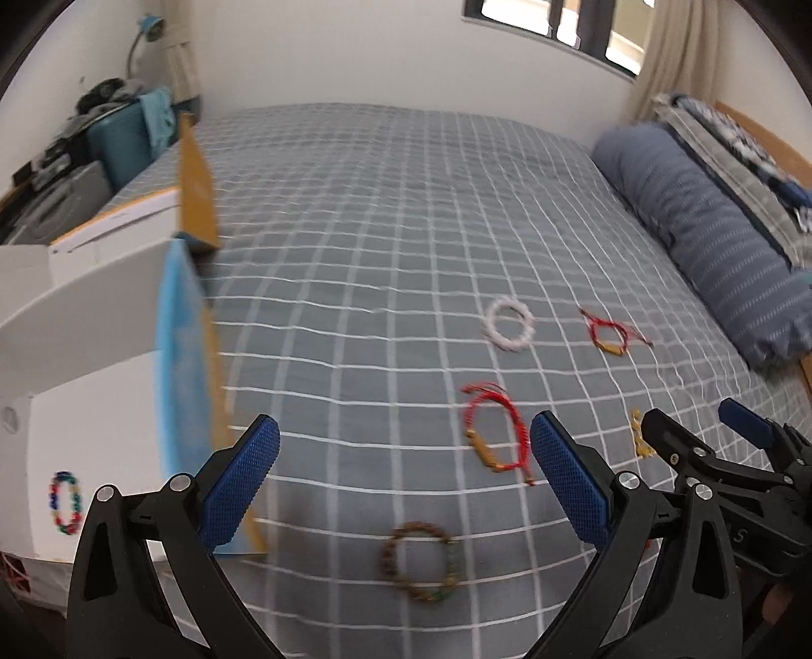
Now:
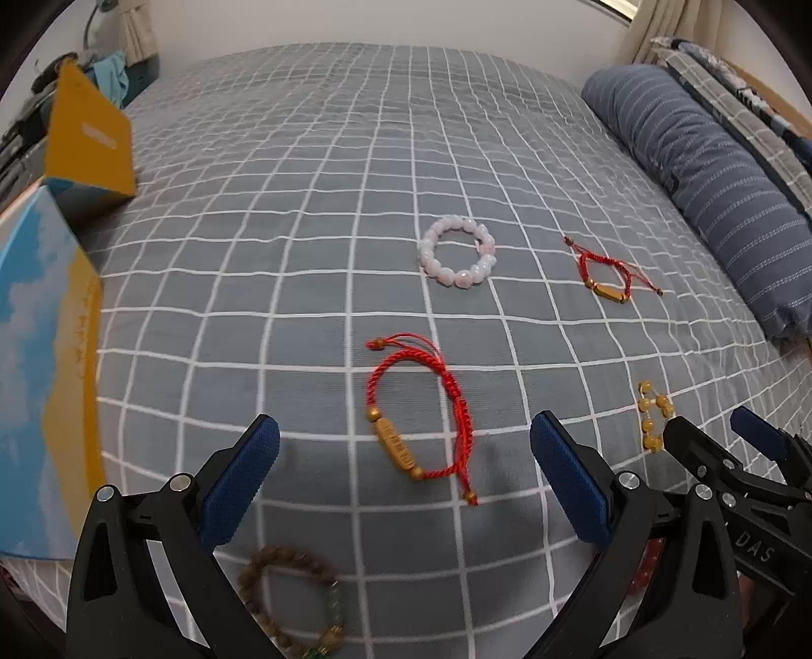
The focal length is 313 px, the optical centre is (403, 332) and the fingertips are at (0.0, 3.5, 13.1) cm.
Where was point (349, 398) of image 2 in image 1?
[453, 423]
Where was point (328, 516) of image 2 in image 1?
[444, 497]
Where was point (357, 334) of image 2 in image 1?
[453, 383]
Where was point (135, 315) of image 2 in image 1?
[266, 362]
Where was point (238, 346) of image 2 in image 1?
[372, 390]
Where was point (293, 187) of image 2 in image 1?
[379, 265]
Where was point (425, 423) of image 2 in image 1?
[499, 437]
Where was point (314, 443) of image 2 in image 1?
[433, 452]
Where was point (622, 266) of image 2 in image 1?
[622, 327]
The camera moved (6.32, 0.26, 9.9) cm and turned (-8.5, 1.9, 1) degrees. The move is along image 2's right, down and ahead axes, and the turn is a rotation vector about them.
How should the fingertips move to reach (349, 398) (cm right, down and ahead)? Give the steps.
Match in image 1: (453, 423)
Lens distortion: small
Corrected for the turn = (453, 423) rotated by (8.5, -1.9, -1) degrees = (442, 373)
Disparity in x = 442 − 349 = 93 px
Pixels from centre = 442 − 403 = 39 px
Depth = (focal length × move right − pixels from centre × move ahead) ÷ disparity = (313 × 6.32 − 39 × 9.9) ÷ 93 = (1978.16 − 386.1) ÷ 93 = 1592.06 ÷ 93 = 17.1 cm
Right of the camera = (x − centre x) × depth ÷ focal length = (349 − 403) × 17.1 ÷ 313 = -3.0 cm
Down from the camera = (y − centre y) × depth ÷ focal length = (398 − 332) × 17.1 ÷ 313 = 3.6 cm
From the fingertips = (right, down, depth) − fingertips = (-3.0, 3.6, 17.1) − (0.0, 3.5, 13.1) = (-3.0, 0.1, 4.0) cm
Would closing now pinch that exact spot? no
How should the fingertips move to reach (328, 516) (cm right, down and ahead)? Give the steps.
Match in image 1: (444, 497)
Lens distortion: too large to triangulate
Depth by eye ≈ 13.0 cm
Right of the camera ≈ -3.7 cm
Down from the camera ≈ 9.0 cm
From the fingertips = (right, down, depth) − fingertips = (-3.7, 9.0, 13.0) − (0.0, 3.5, 13.1) = (-3.7, 5.5, -0.1) cm
Would closing now pinch that exact spot? no
